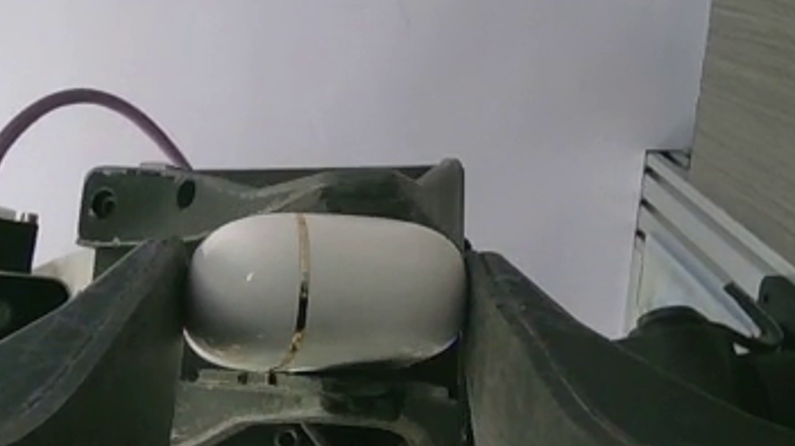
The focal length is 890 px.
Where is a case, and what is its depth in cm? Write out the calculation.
Pixel: (320, 290)
Edges: (326, 213), (326, 370)
Size in pixels = 370 - 213 = 157 px
Physical size ≈ 2.4 cm
Depth = focal length * physical size / size in pixels = 890 * 2.4 / 157 = 13.6 cm
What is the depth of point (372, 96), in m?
0.724
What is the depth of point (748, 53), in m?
0.592
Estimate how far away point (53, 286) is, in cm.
25.7
